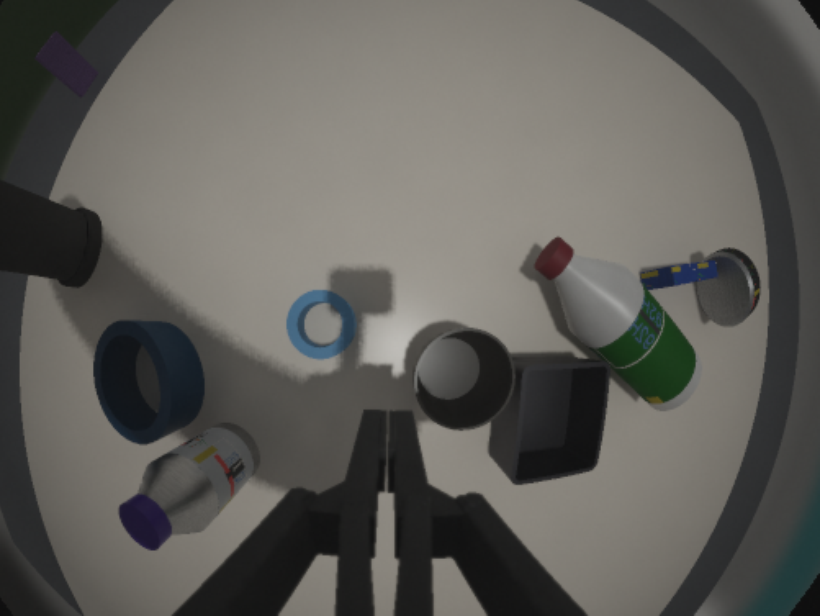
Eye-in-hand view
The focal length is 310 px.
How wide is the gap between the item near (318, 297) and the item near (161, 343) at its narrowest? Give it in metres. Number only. 0.09
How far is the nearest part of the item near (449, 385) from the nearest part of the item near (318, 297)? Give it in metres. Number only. 0.05
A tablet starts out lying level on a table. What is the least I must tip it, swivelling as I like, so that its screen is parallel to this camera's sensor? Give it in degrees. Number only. 6
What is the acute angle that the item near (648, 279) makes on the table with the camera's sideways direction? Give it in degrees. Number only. 8
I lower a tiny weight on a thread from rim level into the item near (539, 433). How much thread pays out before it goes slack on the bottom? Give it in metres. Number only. 0.05
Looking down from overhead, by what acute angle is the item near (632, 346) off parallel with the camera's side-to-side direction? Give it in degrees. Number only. 36
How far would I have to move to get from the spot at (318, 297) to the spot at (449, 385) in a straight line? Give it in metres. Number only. 0.11
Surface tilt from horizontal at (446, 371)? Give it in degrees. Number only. 0
